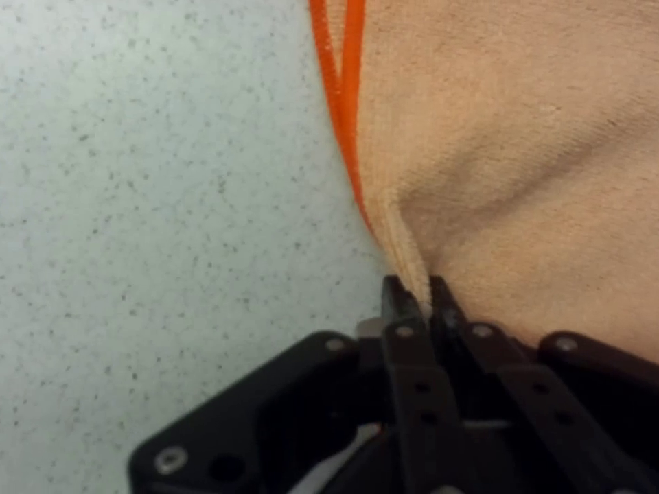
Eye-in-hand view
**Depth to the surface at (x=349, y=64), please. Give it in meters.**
0.169

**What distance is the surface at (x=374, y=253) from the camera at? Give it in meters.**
0.178

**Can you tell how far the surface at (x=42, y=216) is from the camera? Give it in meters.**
0.173

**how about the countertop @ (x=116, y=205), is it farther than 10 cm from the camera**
Yes

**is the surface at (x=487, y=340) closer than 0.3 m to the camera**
Yes

